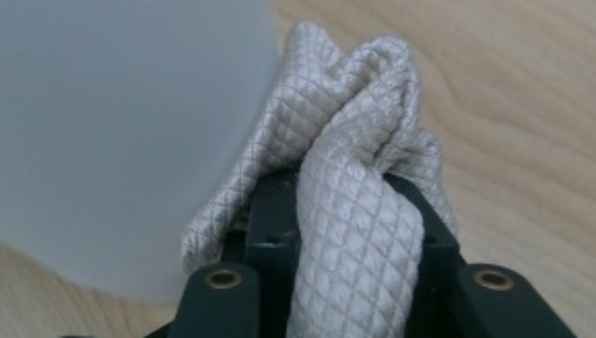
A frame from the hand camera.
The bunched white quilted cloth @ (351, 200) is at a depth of 76 mm.
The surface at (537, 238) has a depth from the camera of 134 mm.
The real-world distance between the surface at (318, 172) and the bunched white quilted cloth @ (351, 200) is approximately 10 mm.
